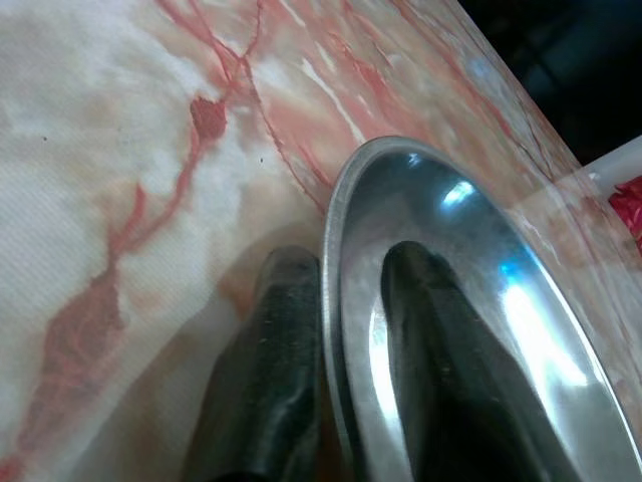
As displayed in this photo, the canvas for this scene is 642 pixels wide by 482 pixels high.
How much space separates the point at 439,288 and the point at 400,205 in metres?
0.106

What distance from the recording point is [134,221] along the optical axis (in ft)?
0.361

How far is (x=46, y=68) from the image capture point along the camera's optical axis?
0.116 m

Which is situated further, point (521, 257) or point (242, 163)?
point (521, 257)

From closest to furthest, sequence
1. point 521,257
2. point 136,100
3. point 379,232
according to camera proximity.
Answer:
1. point 136,100
2. point 379,232
3. point 521,257

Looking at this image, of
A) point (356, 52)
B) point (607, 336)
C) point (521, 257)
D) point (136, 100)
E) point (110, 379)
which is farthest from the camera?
point (607, 336)

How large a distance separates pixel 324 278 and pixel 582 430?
0.181 metres

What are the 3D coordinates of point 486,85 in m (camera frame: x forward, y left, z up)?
(0.523, -0.213, 0.201)

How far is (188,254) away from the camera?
0.115 m

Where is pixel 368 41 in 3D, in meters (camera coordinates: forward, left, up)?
(0.302, -0.035, 0.149)

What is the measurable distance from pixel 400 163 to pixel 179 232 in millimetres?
97

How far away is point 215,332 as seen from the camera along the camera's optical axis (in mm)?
107

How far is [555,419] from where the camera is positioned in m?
0.196

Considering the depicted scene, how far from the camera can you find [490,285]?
21.0cm

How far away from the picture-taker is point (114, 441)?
0.081 m

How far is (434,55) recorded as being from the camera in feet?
1.373

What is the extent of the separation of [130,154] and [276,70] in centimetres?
9.9

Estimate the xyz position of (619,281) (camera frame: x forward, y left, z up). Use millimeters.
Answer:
(488, -362, -50)

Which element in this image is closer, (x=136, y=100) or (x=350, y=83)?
(x=136, y=100)

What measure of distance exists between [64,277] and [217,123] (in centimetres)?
8.0

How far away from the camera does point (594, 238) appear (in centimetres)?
51.3

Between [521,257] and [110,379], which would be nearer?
[110,379]

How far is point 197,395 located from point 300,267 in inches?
1.53
